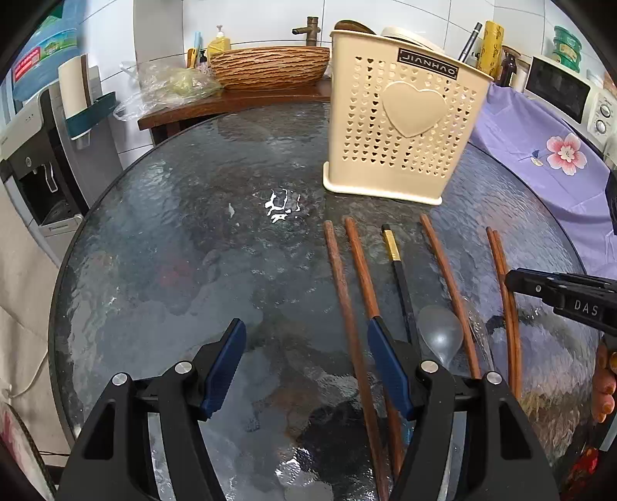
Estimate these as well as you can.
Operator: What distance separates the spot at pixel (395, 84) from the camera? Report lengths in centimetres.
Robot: 13.5 centimetres
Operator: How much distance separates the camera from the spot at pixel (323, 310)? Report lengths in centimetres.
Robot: 14.9 centimetres
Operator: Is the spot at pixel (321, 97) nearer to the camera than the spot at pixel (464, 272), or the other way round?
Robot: the spot at pixel (464, 272)
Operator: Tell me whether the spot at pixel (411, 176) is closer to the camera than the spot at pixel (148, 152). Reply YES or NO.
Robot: YES
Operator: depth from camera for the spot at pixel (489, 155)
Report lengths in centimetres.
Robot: 39.1 centimetres
